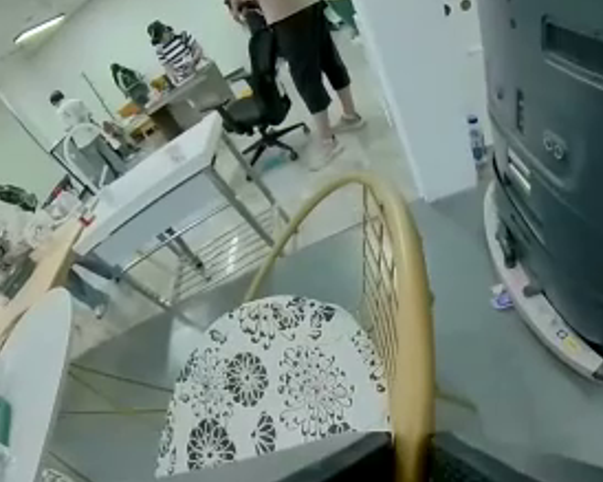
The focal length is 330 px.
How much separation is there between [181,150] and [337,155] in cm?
134.4

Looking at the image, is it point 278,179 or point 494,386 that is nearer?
point 494,386

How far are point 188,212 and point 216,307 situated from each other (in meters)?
0.41

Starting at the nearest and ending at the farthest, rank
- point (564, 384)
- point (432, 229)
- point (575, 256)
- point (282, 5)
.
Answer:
1. point (575, 256)
2. point (564, 384)
3. point (432, 229)
4. point (282, 5)

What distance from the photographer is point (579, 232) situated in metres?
0.39

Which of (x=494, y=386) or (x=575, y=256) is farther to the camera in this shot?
(x=494, y=386)

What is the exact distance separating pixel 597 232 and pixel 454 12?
2936mm

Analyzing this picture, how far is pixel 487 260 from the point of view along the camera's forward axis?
2.955 feet

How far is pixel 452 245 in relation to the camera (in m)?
1.01

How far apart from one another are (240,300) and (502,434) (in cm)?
108.8

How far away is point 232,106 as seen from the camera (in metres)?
2.67

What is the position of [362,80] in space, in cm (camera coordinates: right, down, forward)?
(52.9, -162.0, 318.5)

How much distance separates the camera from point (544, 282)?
589mm

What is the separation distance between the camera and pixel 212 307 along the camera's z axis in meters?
1.48

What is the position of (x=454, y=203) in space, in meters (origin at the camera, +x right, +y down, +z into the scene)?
(0.547, -0.147, 1.124)

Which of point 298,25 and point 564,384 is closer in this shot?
point 564,384

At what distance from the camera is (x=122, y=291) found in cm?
278.1

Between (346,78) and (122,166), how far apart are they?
421.3cm

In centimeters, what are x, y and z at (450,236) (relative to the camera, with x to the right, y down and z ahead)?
(49.1, -2.1, 104.0)

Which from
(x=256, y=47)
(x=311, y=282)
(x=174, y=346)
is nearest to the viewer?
(x=311, y=282)

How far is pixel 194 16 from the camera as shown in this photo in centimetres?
492.0

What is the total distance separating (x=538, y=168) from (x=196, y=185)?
3.792 feet

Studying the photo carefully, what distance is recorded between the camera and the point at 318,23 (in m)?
2.03
